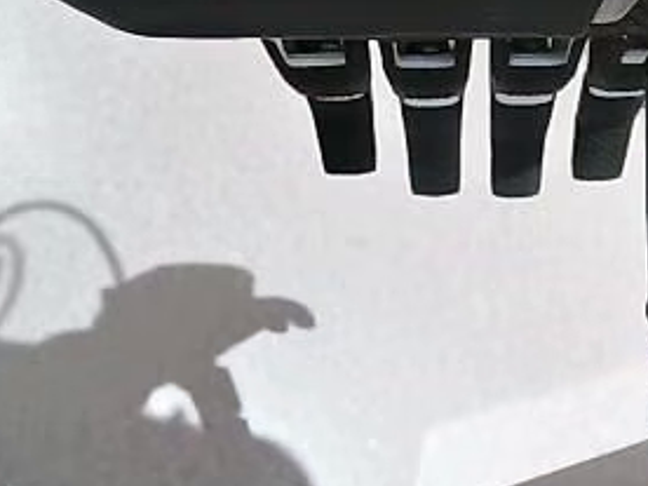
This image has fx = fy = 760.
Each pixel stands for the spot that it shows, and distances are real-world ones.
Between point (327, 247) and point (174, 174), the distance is 12.2 centimeters.
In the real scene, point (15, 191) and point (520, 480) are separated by 42.0 centimeters, point to point.
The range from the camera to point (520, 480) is 57.4 centimeters.
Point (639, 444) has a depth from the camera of 58.4 centimeters.
